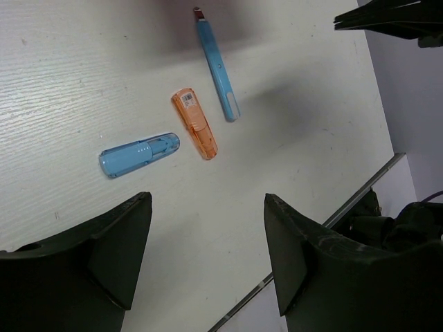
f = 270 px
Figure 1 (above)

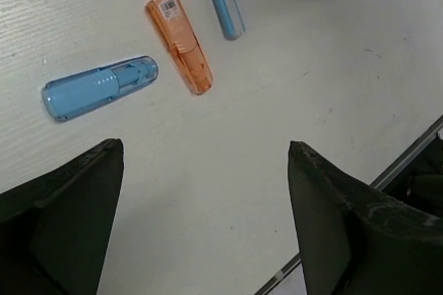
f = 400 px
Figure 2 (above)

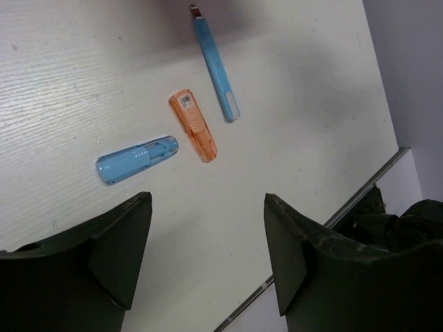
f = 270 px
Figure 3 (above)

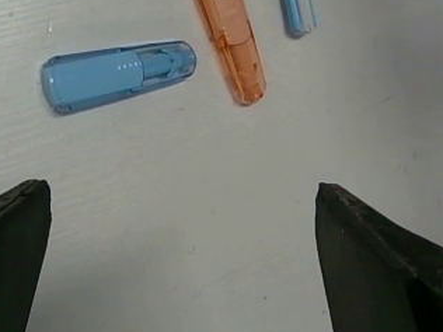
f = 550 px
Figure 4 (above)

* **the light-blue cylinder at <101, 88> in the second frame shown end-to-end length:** 86 mm
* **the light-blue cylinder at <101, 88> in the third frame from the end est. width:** 26 mm
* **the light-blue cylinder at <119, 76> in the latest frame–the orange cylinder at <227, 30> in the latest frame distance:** 74 mm
